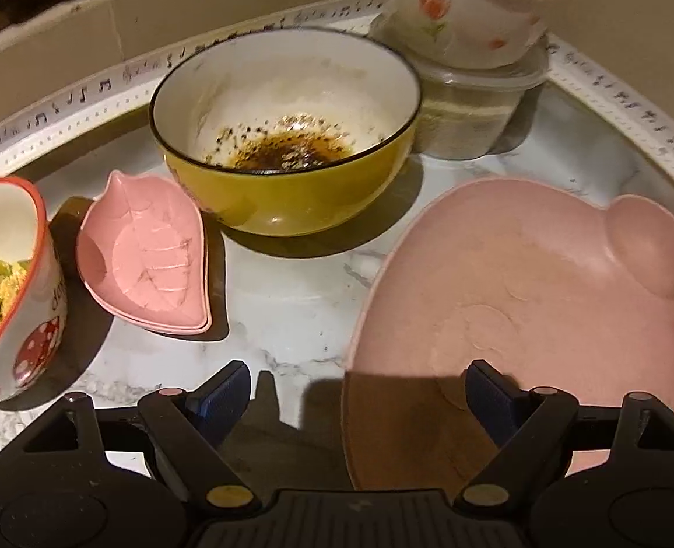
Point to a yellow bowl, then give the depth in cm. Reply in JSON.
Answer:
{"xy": [288, 132], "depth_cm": 26.0}

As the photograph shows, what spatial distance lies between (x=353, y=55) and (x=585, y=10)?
15.9cm

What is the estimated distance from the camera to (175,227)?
0.211m

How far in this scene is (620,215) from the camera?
0.704 ft

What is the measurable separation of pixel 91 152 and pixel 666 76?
0.351 metres

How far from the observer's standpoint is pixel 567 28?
0.757 feet

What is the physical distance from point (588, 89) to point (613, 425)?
245 millimetres

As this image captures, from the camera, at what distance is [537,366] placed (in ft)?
0.631

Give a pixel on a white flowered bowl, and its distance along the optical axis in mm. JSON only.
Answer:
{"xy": [469, 3], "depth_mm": 172}

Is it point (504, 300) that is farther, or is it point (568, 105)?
point (568, 105)

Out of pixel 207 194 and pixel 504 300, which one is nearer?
pixel 207 194

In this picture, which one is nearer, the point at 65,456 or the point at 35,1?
the point at 65,456

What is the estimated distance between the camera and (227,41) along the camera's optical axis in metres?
0.220

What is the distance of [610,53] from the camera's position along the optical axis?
21.3 centimetres

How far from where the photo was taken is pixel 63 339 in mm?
198

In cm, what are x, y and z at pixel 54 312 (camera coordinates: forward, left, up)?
(17.4, 13.2, -1.9)

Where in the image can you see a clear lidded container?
(474, 108)

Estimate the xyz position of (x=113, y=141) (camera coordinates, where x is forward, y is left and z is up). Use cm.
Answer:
(23.3, 13.6, 7.9)

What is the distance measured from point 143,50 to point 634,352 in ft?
1.044

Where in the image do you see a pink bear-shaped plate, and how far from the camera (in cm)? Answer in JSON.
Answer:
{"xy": [527, 295], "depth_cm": 21.4}

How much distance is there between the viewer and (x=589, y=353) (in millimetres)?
196
